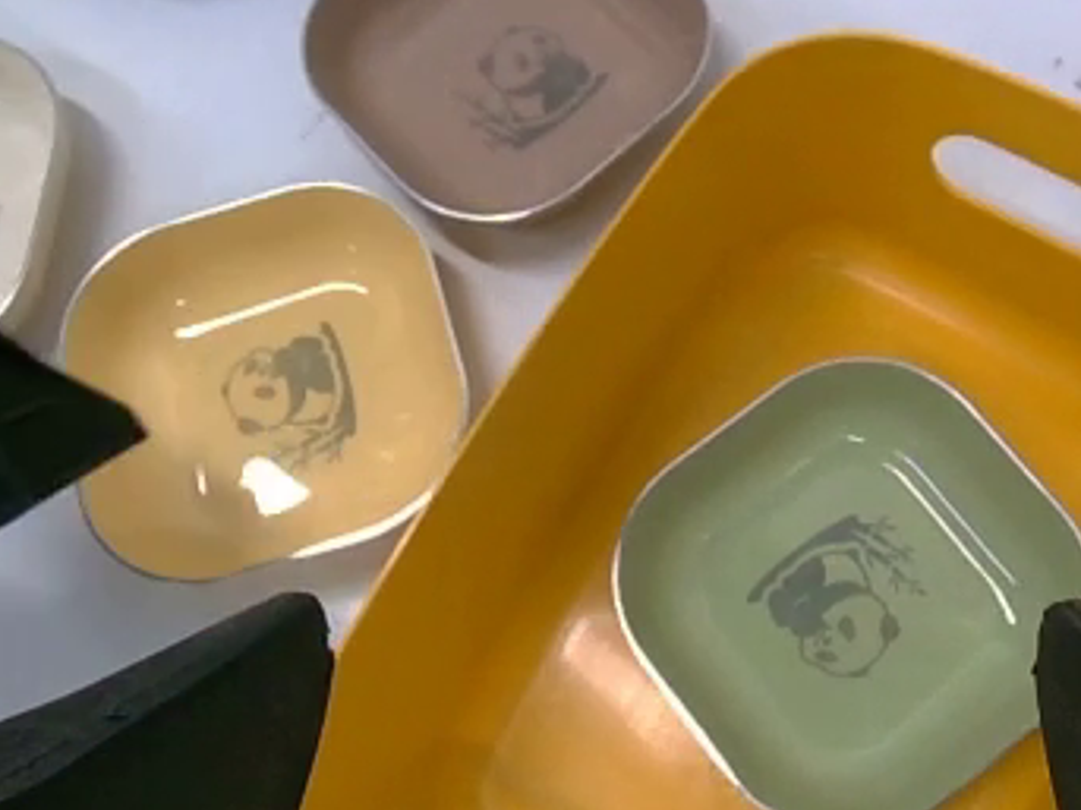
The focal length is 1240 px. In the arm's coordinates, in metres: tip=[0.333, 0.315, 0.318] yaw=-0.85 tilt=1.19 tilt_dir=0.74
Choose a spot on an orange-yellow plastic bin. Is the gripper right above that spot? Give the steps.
Orange-yellow plastic bin: pixel (518, 808)
Going straight down, the gripper lands at: (757, 783)
Gap right in the image: about -0.084 m
Gap up in the image: about -0.008 m
Image right, in the arm's axes = (cos(yaw), sin(yaw)) = (cos(-0.85), sin(-0.85)) = (0.660, -0.751)
Image up, in the arm's axes = (-sin(yaw), cos(yaw)) = (0.751, 0.660)
Move = gap right * image right + gap up * image up = -0.084 * (0.660, -0.751) + (-0.008) * (0.751, 0.660) = (-0.061, 0.058) m
New position = tip + move = (0.333, 0.315) + (-0.061, 0.058) = (0.272, 0.373) m
Length of the move = sqrt((-0.061)^2 + 0.058^2) = 0.084 m
Lined up (within 0.02 m)? 0.084 >= 0.02, so no
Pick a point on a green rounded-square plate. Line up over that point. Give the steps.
Green rounded-square plate: pixel (839, 572)
Going straight down, the gripper lands at: (757, 783)
Gap right in the image: about 0.029 m
Gap up in the image: about 0.074 m
Image right, in the arm's axes = (cos(yaw), sin(yaw)) = (cos(-0.85), sin(-0.85)) = (0.660, -0.751)
Image up, in the arm's axes = (-sin(yaw), cos(yaw)) = (0.751, 0.660)
Move = gap right * image right + gap up * image up = 0.029 * (0.660, -0.751) + 0.074 * (0.751, 0.660) = (0.075, 0.027) m
New position = tip + move = (0.333, 0.315) + (0.075, 0.027) = (0.408, 0.342) m
Length of the move = sqrt(0.075^2 + 0.027^2) = 0.080 m
Lined up before moving (within 0.02 m)? 0.080 >= 0.02, so no
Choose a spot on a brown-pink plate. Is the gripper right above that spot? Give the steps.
Brown-pink plate: pixel (518, 33)
Going straight down, the gripper lands at: (757, 783)
Gap right in the image: about -0.100 m
Gap up in the image: about 0.306 m
Image right, in the arm's axes = (cos(yaw), sin(yaw)) = (cos(-0.85), sin(-0.85)) = (0.660, -0.751)
Image up, in the arm's axes = (-sin(yaw), cos(yaw)) = (0.751, 0.660)
Move = gap right * image right + gap up * image up = -0.100 * (0.660, -0.751) + 0.306 * (0.751, 0.660) = (0.164, 0.277) m
New position = tip + move = (0.333, 0.315) + (0.164, 0.277) = (0.497, 0.592) m
Length of the move = sqrt(0.164^2 + 0.277^2) = 0.322 m
Lined up (within 0.02 m)? 0.322 >= 0.02, so no
